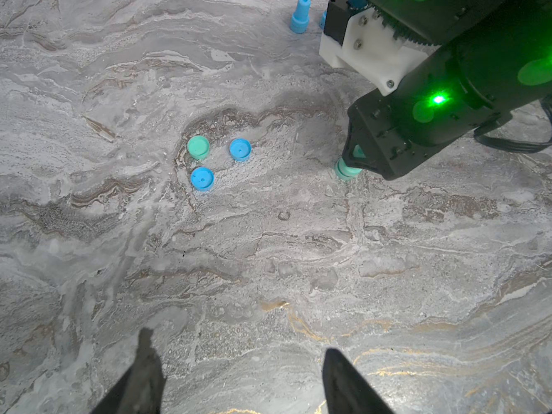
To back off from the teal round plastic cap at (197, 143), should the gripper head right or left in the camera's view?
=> Right.
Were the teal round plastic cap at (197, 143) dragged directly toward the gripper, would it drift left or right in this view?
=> Right.
